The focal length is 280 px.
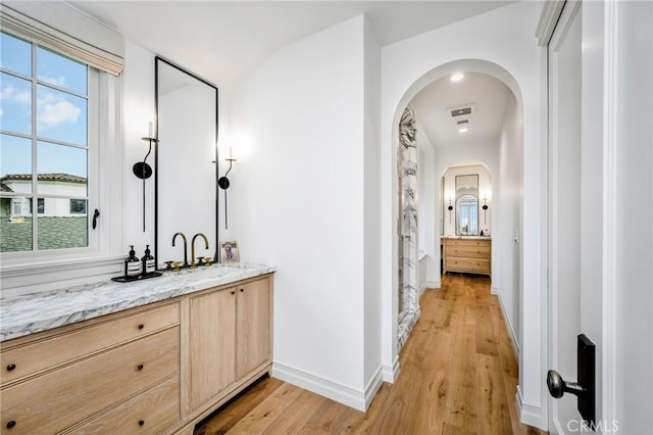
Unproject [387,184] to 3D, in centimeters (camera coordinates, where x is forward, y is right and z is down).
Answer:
(233, 50, -27)

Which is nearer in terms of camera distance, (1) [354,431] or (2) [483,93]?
(1) [354,431]

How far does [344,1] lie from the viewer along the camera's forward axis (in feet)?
6.21

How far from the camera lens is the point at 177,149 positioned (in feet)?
7.65

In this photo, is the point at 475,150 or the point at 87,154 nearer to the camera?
the point at 87,154

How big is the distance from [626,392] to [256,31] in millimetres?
2608

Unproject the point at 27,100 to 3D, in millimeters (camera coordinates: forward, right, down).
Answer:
(1640, -1724, -673)

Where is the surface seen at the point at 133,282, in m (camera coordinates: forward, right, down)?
(1.82, -1.24, 0.41)

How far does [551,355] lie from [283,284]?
6.00ft

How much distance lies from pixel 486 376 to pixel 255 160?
2.67m

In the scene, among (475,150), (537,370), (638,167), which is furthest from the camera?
(475,150)

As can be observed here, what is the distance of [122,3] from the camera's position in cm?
180

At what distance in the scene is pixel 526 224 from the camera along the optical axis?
183cm

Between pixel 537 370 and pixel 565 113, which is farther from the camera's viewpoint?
pixel 537 370

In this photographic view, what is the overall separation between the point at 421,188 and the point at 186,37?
4.54 metres

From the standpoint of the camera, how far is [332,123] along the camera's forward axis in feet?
6.94

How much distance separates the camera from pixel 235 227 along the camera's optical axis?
8.89ft

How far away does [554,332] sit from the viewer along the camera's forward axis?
1630 mm

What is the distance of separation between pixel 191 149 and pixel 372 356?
224 centimetres

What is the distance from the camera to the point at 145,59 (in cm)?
213

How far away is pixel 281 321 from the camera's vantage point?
2352 mm

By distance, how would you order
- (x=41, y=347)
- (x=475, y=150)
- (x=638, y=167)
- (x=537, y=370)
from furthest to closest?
(x=475, y=150)
(x=537, y=370)
(x=41, y=347)
(x=638, y=167)

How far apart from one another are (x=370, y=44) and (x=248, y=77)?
1167 mm
